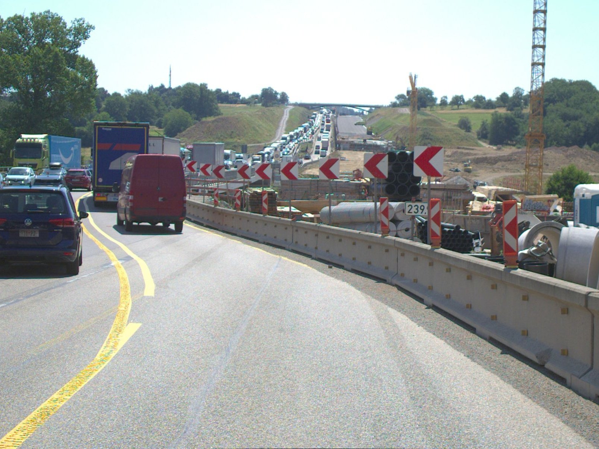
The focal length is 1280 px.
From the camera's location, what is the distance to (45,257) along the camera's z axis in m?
22.1

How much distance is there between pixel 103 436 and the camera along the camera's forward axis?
8.31 m

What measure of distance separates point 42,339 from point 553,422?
6364 mm

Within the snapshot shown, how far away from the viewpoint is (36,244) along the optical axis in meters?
22.1

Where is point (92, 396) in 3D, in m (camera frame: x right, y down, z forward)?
(-1.58, 1.31, 9.80)

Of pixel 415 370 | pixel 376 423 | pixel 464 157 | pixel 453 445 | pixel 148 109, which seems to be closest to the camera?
pixel 453 445

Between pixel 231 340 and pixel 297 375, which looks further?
pixel 231 340

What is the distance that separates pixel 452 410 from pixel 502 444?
121 centimetres

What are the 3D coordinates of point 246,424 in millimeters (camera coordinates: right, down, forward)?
(-364, 1354, 8763)

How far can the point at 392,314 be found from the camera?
665 inches

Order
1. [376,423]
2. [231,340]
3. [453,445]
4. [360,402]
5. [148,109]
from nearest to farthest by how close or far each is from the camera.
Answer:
[453,445]
[376,423]
[360,402]
[231,340]
[148,109]

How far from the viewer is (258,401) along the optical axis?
31.7ft

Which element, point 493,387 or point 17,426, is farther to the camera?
point 493,387

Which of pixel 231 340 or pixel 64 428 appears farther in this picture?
pixel 231 340

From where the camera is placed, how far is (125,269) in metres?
25.3

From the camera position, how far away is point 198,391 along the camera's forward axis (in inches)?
400

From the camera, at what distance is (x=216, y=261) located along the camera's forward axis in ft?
92.8

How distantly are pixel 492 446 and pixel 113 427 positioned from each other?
250cm

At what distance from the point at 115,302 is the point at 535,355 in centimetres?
769

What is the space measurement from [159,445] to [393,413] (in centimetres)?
196

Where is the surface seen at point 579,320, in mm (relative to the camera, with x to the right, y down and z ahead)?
(2329, 791, 10665)

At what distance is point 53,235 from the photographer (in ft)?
72.2

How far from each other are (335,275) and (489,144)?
15.5ft
